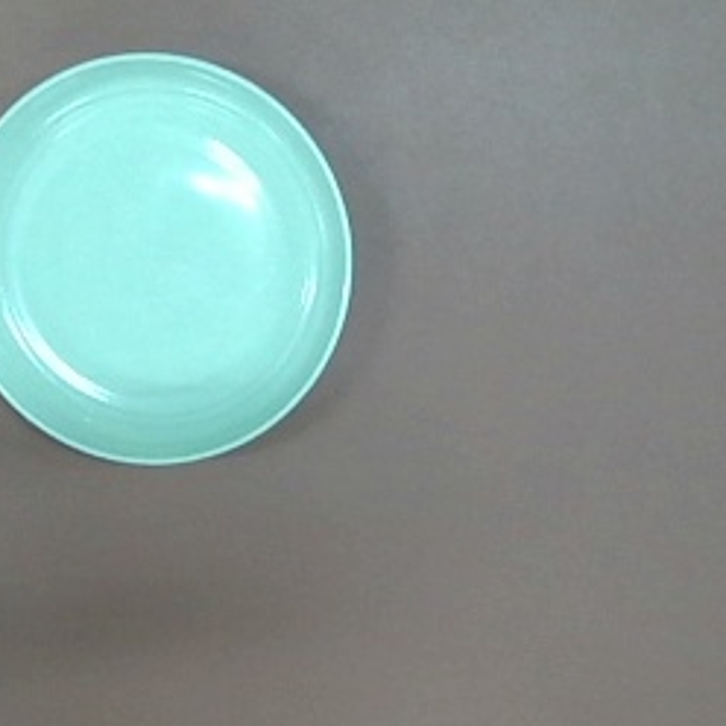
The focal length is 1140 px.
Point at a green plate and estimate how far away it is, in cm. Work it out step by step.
Position in the image: (153, 229)
Endpoints: (150, 57), (150, 463)
Size in pixels = 463 − 57 = 406 px
Physical size ≈ 19.8 cm
Depth = focal length × physical size ÷ size in pixels = 1140 × 19.8 ÷ 406 = 55.6 cm
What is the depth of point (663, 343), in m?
0.58
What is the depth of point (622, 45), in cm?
54.9
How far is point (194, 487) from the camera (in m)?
0.61
